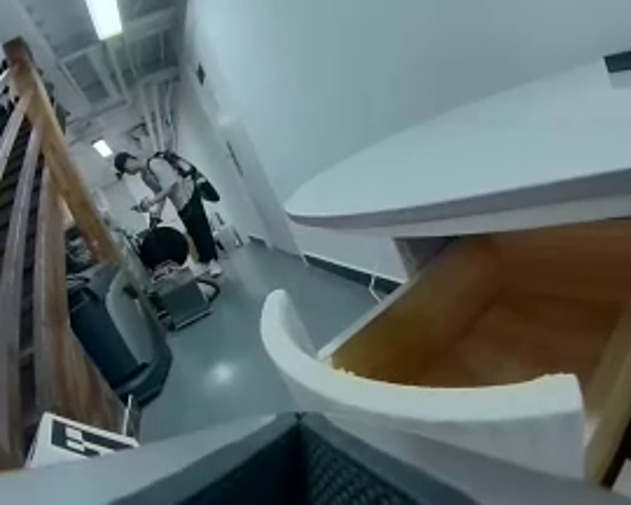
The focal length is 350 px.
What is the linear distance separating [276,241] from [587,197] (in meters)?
3.330

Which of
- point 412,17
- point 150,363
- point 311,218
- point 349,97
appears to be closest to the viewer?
point 311,218

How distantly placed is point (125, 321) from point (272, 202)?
1.556 m

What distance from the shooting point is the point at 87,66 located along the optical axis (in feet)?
9.146

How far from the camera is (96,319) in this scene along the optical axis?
1484 mm

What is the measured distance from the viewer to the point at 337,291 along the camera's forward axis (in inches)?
84.33

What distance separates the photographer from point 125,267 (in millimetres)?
2075

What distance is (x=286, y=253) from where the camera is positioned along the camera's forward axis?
10.830 ft

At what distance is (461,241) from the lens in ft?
1.297

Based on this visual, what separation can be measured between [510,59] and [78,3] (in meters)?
3.070

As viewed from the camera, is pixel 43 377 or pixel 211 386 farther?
pixel 211 386

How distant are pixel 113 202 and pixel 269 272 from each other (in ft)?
7.241

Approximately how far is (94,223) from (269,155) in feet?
4.202

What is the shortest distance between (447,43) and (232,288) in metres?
2.568

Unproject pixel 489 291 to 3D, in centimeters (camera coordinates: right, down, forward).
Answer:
(21.7, 4.9, 41.6)

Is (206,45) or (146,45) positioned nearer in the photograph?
(206,45)

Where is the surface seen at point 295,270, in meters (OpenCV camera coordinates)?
(-0.158, 0.141, 2.804)

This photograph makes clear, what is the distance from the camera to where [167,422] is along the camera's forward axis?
1483 mm

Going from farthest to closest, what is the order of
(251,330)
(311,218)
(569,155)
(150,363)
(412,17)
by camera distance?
(251,330), (150,363), (412,17), (311,218), (569,155)

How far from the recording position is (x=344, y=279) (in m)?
2.253

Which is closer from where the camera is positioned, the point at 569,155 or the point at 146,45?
the point at 569,155

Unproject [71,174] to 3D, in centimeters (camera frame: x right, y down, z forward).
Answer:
(-160.1, -50.9, 198.5)

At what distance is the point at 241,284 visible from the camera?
2980 mm
